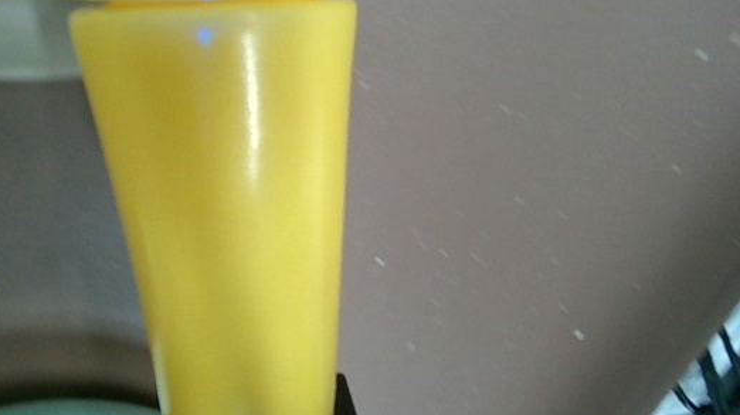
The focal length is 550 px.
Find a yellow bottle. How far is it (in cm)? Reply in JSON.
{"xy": [216, 54], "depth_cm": 6.6}
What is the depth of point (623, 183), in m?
0.290
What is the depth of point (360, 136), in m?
0.220
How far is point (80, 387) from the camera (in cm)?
23.9
